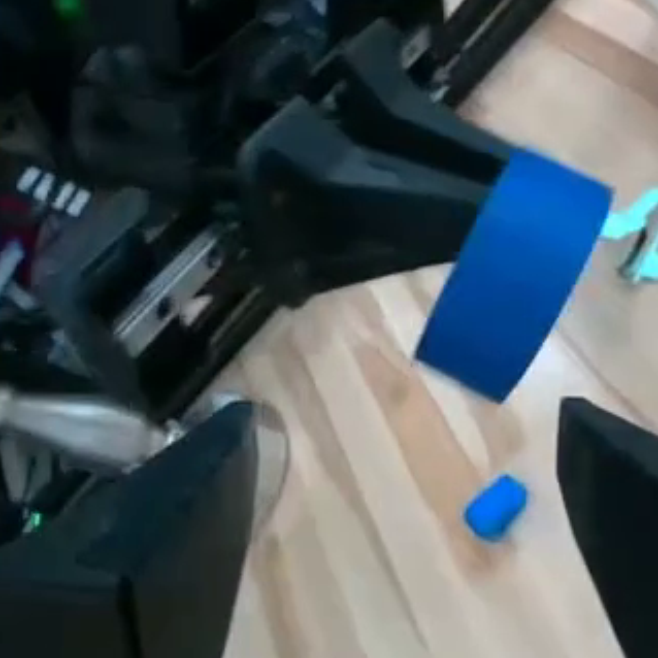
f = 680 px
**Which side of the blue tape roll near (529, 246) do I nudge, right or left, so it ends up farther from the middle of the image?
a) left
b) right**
a) left

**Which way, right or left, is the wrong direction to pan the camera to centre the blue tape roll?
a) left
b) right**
a) left

